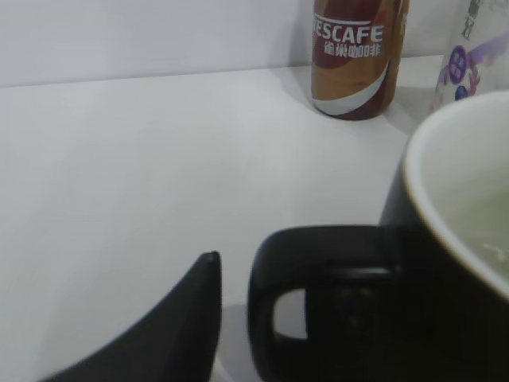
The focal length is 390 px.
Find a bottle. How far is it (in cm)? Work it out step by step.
Pixel: (358, 33)
Edges: (312, 58), (399, 60)
Apparent span = √((399 − 312)² + (60 − 58)²) = 87 px
Real span ≈ 5.4 cm
Distance from the camera = focal length × real span ÷ apparent span = 390 × 5.4 ÷ 87 = 24.2 cm
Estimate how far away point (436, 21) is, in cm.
33.2
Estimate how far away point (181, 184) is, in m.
0.22
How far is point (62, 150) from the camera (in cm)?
25.2
